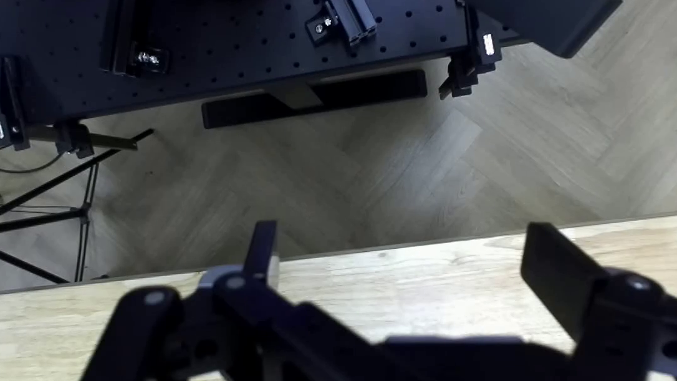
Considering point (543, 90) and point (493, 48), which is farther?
point (543, 90)

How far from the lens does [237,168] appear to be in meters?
1.334

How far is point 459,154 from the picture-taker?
1.274 m

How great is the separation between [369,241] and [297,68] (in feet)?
2.738

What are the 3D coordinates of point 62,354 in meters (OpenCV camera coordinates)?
(-0.364, 0.216, 0.589)

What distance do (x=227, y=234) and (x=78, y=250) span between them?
18.28 inches

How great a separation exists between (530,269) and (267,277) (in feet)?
0.300

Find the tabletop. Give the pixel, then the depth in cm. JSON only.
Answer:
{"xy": [9, 341], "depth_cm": 59.4}

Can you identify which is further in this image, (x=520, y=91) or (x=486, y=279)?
(x=520, y=91)

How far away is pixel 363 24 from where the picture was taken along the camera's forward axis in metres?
0.509

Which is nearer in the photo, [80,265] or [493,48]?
[493,48]

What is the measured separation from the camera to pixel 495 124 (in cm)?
126.2

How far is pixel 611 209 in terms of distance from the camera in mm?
1250

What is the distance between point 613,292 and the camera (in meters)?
0.114

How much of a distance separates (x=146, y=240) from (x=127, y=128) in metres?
0.346

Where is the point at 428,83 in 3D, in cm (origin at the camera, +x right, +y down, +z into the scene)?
(24.7, -29.6, 126.9)

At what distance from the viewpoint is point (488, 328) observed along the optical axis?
55.0 cm

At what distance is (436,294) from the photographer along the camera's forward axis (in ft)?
1.808
